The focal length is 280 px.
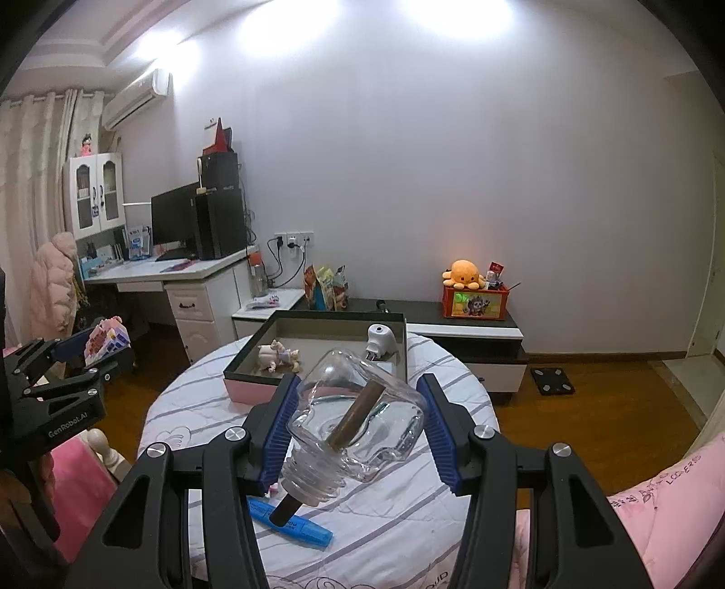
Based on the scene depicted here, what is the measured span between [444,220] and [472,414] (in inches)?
48.38

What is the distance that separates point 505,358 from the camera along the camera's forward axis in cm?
118.8

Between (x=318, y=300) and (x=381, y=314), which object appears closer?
(x=381, y=314)

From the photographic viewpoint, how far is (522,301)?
4.773ft

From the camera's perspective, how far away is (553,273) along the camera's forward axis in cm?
134.6

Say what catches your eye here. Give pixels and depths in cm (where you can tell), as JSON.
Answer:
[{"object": "box", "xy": [317, 317], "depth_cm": 59.2}, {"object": "clear glass bottle", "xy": [358, 417]}]

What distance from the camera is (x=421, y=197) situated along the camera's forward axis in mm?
1355

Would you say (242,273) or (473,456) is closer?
(473,456)

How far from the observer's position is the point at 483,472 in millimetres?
61

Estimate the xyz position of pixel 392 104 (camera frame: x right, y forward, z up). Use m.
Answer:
(0.184, 1.171, 1.086)

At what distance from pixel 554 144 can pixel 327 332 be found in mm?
1582

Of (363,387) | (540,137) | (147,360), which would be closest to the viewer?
(363,387)

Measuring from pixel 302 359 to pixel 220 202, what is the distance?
3.913 ft

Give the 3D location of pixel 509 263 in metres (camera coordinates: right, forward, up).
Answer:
(0.857, 1.388, 0.266)

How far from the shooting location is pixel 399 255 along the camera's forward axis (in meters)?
1.499

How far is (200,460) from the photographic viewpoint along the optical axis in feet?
0.219

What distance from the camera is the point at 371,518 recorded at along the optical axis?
23.3 centimetres

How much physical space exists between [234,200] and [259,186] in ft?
0.602
